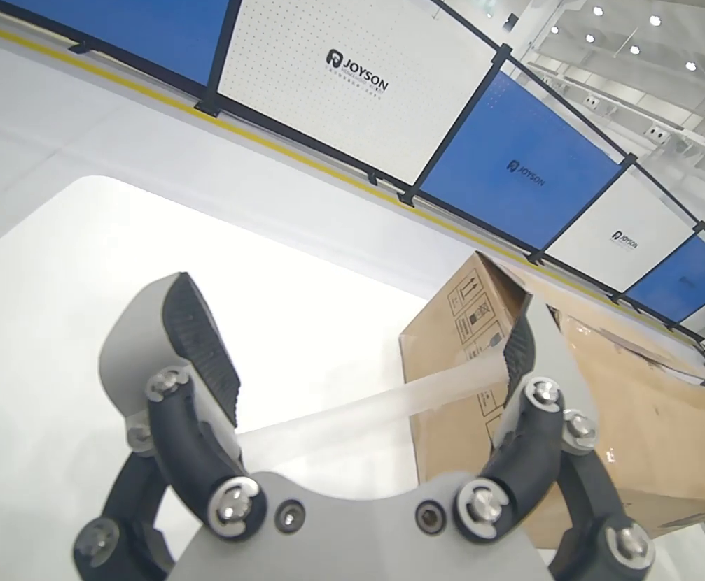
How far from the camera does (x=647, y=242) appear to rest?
3008 millimetres

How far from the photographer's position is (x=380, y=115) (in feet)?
7.035

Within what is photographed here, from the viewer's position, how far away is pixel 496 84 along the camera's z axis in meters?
2.049

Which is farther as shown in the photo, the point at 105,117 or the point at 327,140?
the point at 327,140

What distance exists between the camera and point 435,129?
2.235m

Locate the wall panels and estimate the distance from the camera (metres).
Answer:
(355, 73), 1.957 metres

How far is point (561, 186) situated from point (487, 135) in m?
0.827

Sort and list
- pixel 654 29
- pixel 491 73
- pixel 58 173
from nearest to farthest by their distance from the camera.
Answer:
pixel 58 173, pixel 491 73, pixel 654 29

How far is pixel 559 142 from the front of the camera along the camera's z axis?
2341 millimetres

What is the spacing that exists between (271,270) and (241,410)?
0.191 meters

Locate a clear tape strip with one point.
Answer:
[360, 410]

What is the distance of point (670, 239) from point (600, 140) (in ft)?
5.022

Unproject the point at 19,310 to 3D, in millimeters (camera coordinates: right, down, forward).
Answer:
(-270, 16, 263)

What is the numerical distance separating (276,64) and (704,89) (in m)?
7.288

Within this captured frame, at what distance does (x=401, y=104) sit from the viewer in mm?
2104

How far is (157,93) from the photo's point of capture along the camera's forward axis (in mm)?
1884

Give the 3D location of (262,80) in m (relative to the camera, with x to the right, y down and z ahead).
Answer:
(-0.546, -1.262, 1.953)

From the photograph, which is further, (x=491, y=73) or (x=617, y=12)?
(x=617, y=12)

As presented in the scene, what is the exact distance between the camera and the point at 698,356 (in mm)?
3814
